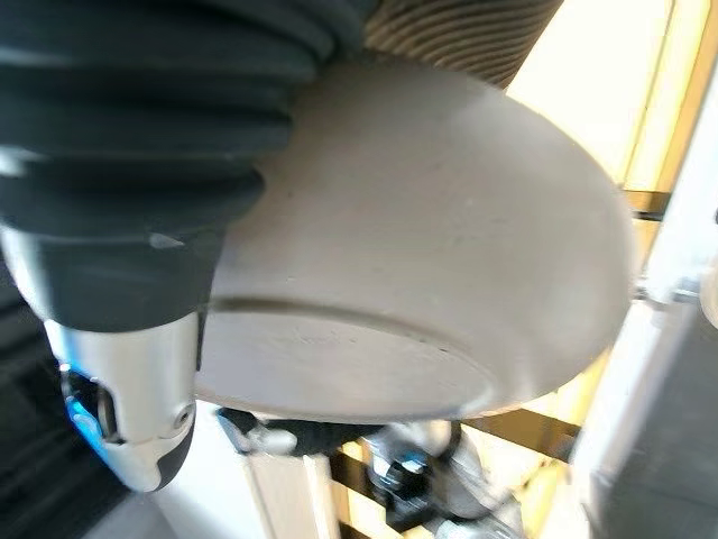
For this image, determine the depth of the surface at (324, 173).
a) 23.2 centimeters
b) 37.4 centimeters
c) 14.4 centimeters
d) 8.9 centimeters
d
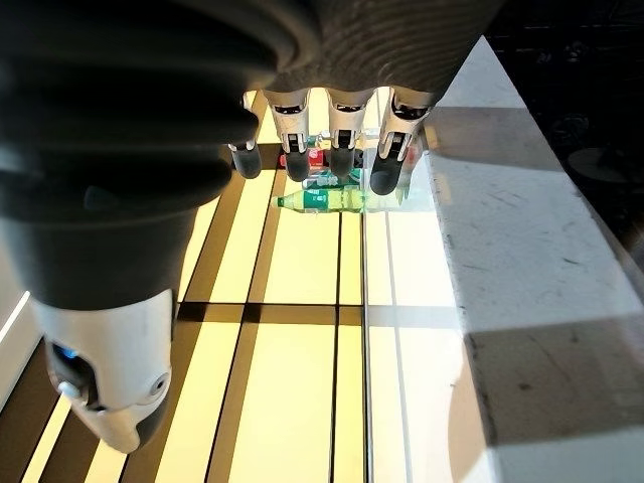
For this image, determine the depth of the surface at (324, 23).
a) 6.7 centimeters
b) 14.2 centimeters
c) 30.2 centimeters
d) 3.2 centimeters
a
